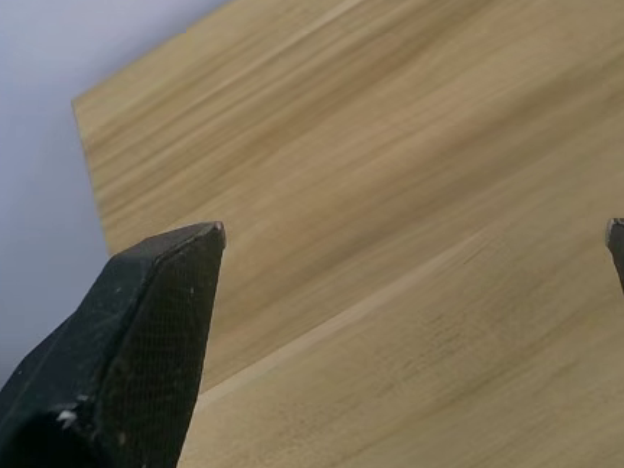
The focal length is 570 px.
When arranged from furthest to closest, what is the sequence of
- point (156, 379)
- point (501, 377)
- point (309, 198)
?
point (309, 198)
point (501, 377)
point (156, 379)

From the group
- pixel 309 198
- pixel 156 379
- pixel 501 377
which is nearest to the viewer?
pixel 156 379

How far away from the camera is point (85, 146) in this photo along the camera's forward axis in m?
0.34

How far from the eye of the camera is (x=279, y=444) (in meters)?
0.24

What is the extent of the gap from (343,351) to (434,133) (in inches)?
4.23

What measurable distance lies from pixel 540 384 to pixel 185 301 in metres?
0.17

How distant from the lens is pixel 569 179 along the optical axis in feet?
0.73

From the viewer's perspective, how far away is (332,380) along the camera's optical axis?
0.794ft

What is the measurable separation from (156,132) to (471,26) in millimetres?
182

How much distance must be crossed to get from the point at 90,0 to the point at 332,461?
0.861 feet

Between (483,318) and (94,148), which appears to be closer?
(483,318)

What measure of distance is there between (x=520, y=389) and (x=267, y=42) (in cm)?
22.5

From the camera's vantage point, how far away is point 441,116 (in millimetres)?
262

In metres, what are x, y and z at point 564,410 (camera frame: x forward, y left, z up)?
(0.200, -0.090, -0.064)

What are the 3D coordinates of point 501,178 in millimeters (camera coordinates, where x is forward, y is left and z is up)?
(238, -82, 24)

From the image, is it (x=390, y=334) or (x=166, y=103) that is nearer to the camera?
(x=390, y=334)

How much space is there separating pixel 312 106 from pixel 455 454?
17.7 cm

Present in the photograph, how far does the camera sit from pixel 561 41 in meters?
0.25

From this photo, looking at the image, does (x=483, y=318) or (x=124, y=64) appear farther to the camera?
(x=124, y=64)

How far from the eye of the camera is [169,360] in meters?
0.08

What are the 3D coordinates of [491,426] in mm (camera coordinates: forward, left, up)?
(209, -67, -71)

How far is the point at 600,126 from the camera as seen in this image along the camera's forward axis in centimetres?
22.5

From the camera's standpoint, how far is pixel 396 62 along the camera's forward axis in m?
0.28
